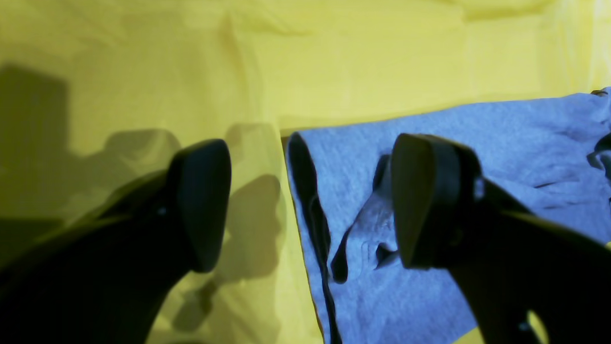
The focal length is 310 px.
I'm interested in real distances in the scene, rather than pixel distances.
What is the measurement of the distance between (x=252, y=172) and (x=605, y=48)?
0.57 metres

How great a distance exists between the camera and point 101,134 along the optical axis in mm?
160

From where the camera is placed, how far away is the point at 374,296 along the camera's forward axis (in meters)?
0.21

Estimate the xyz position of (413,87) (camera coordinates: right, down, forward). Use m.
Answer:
(0.089, -0.069, 0.253)

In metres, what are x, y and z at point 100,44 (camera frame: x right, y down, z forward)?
(-0.105, -0.065, 0.165)

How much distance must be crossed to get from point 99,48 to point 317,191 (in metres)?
0.14

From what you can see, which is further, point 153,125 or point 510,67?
point 510,67

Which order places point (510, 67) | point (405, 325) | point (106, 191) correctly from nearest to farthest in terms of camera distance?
point (106, 191), point (405, 325), point (510, 67)

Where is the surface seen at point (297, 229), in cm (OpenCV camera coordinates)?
(-0.5, 3.6, 19.5)

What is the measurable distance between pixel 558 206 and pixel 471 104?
170mm

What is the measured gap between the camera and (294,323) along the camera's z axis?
18.6cm

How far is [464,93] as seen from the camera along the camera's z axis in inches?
11.13

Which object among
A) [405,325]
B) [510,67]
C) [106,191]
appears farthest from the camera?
[510,67]

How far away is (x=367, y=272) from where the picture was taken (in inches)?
8.03

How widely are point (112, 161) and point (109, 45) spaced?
0.06 meters

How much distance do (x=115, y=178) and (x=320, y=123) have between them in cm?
12.3

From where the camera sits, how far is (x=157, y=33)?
0.579 feet

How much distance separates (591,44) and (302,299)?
1.717 ft

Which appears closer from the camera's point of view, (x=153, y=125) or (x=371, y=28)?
(x=153, y=125)

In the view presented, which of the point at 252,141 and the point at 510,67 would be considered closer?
the point at 252,141

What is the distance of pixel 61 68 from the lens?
0.515 feet

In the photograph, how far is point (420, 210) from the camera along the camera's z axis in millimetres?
78

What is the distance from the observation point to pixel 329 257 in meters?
0.19
